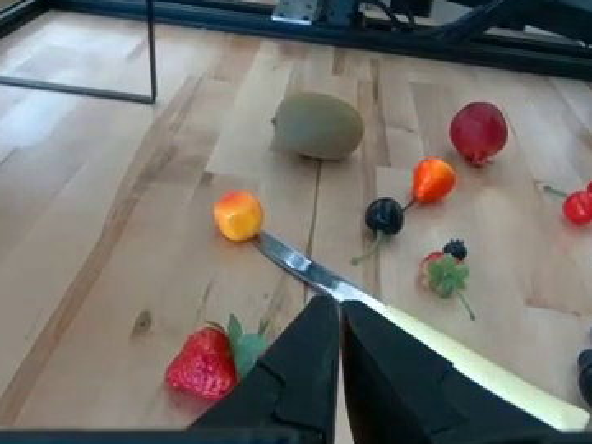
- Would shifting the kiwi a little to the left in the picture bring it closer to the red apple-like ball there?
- no
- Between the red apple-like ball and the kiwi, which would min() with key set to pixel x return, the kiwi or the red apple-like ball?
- the kiwi
